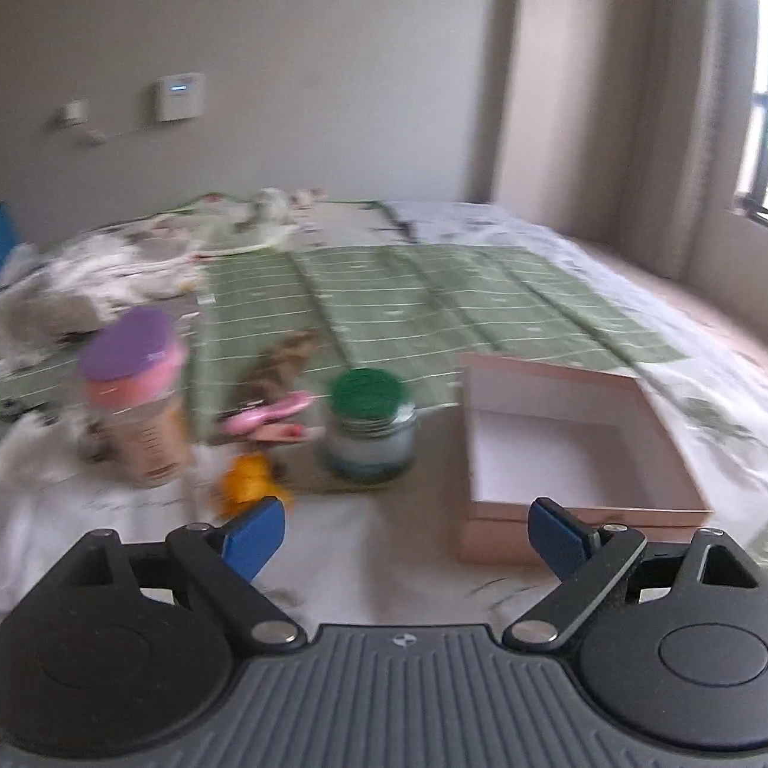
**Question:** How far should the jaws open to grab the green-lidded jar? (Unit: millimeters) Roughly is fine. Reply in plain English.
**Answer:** To grasp the green-lidded jar, the gripper must open about 71 mm.

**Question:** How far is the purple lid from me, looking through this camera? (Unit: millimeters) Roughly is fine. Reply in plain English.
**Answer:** In camera coordinates, the purple lid has a depth of 284 mm.

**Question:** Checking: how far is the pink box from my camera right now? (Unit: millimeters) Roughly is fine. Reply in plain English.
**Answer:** Measured from the camera, the pink box is 438 mm away.

